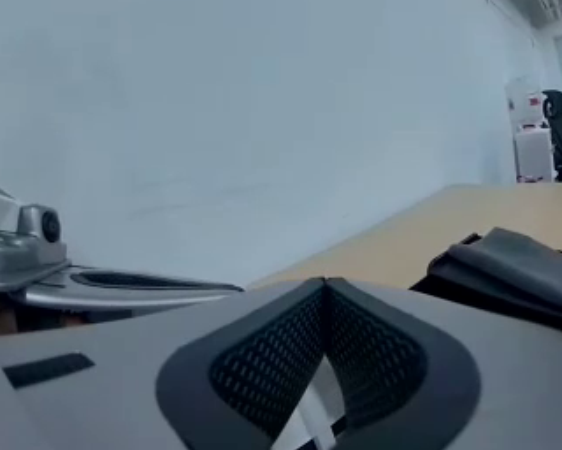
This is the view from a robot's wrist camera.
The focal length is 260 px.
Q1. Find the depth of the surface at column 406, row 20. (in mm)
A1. 827

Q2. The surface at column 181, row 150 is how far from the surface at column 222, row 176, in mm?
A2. 108

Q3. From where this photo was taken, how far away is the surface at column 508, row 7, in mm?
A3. 1559

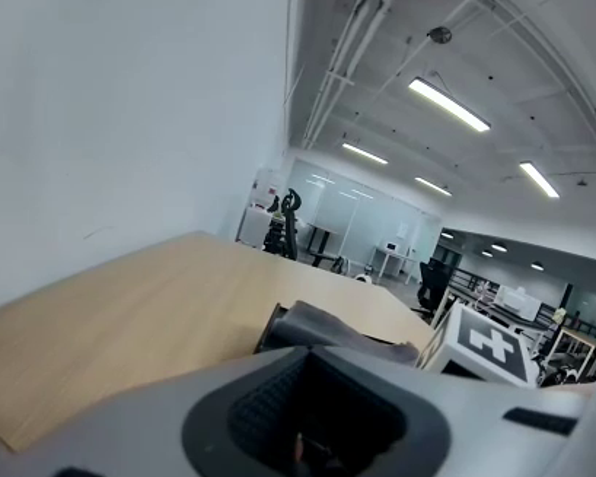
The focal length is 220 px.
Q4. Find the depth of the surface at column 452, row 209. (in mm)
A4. 4544

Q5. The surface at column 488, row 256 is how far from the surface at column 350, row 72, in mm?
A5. 5082

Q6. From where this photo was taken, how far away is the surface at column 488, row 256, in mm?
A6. 4260

